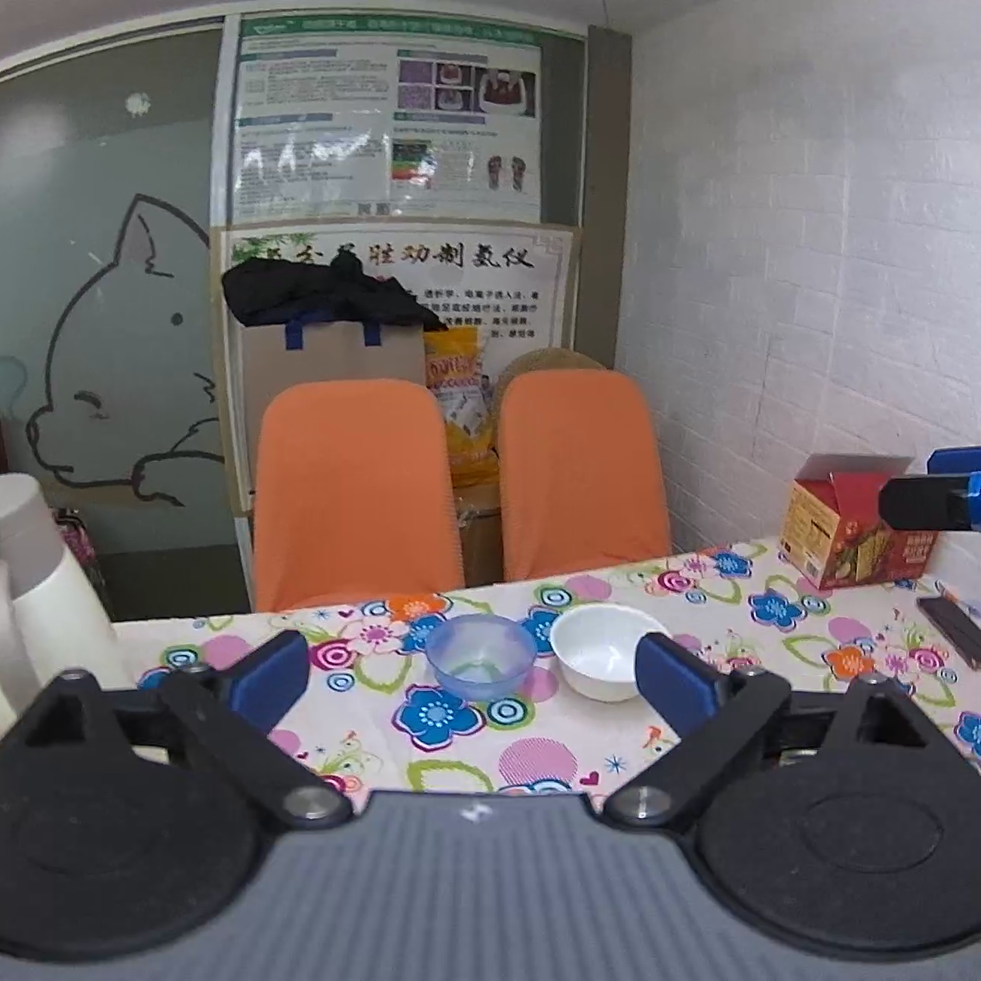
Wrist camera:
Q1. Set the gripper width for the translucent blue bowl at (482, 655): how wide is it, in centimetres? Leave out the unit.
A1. 9.7

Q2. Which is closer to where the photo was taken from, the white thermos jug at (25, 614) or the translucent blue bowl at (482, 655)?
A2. white thermos jug

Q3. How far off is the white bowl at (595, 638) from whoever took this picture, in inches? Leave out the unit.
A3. 21.6

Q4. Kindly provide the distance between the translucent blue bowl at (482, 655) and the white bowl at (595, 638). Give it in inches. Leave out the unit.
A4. 4.5

